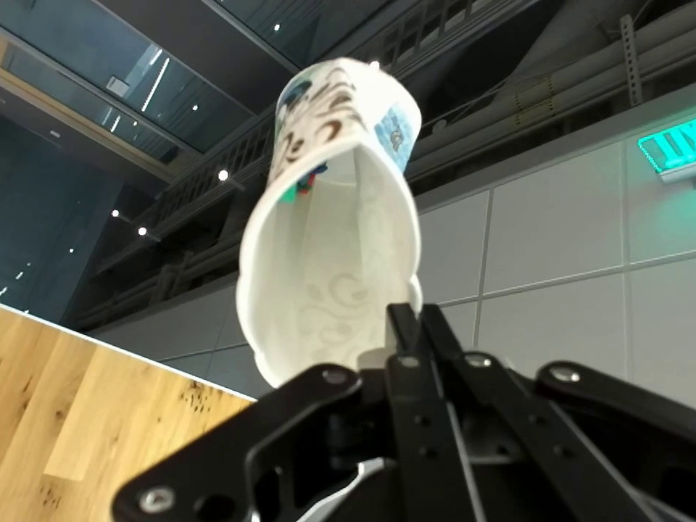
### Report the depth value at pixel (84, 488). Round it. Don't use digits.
five feet

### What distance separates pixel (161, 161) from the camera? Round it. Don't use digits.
seventeen feet

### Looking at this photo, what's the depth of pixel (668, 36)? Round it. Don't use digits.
seven feet

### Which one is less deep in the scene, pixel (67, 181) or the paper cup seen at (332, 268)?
the paper cup seen at (332, 268)

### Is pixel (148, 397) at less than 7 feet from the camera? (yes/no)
yes

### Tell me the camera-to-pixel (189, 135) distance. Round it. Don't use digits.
seventeen feet

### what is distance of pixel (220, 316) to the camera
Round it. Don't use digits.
eleven feet

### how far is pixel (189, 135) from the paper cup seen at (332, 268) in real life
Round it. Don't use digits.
seventeen feet

